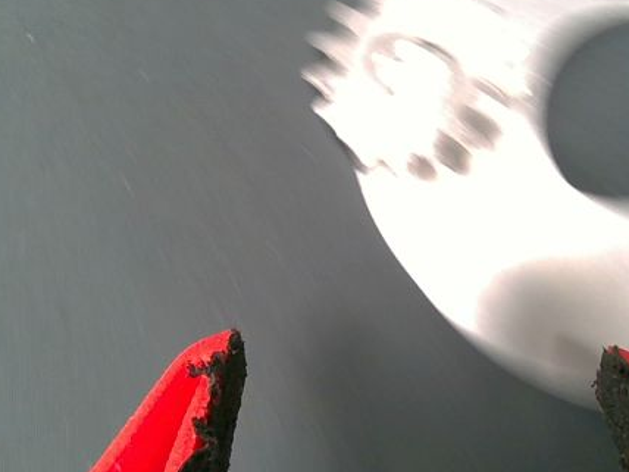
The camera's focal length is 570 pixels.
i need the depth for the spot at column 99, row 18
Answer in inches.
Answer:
6.5in
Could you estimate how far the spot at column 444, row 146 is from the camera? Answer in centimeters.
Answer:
13.5cm
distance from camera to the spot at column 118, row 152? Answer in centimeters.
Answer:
16.1cm
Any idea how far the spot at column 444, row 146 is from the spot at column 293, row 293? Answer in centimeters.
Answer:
5.2cm
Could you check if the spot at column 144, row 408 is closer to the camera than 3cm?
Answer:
no
